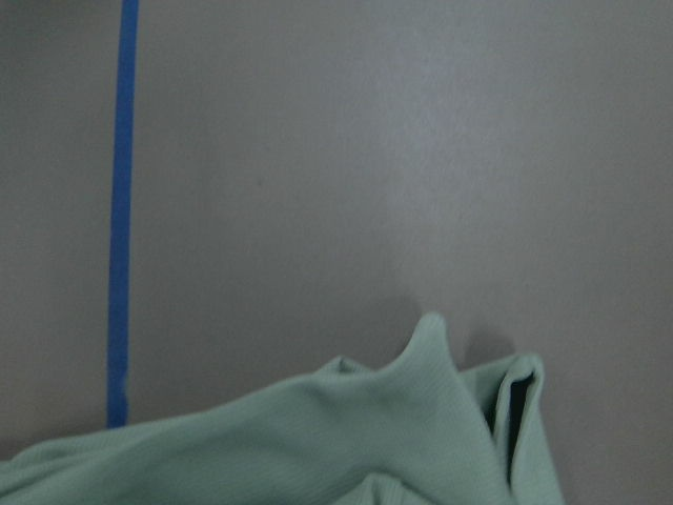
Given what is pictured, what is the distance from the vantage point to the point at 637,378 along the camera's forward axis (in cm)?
22.6

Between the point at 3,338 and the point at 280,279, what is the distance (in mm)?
134

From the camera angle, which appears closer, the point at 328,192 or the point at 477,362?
the point at 477,362

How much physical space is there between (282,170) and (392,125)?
6.4 centimetres

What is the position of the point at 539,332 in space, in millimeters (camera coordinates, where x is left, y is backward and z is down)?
(-96, -230, 39)

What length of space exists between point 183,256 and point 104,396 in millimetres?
74

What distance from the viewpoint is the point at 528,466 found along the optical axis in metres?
0.209

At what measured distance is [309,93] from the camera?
267mm

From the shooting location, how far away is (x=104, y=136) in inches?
10.25

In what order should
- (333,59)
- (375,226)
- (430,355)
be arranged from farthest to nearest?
(333,59), (375,226), (430,355)

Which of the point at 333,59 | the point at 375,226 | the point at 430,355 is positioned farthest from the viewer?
the point at 333,59

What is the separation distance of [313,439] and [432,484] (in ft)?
0.166

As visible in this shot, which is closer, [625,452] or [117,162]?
[625,452]

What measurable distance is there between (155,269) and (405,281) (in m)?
0.123

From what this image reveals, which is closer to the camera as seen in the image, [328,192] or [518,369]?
[518,369]

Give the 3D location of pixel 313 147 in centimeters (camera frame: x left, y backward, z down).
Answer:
(1.3, -25.8, -5.5)

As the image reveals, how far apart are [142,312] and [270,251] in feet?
0.223

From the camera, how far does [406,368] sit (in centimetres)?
20.8

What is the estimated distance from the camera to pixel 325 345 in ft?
0.743

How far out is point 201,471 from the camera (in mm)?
192

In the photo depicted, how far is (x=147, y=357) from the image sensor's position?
0.229 metres

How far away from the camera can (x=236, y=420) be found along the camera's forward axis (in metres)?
0.197

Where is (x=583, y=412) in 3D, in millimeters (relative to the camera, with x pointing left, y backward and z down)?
(-112, -222, 74)
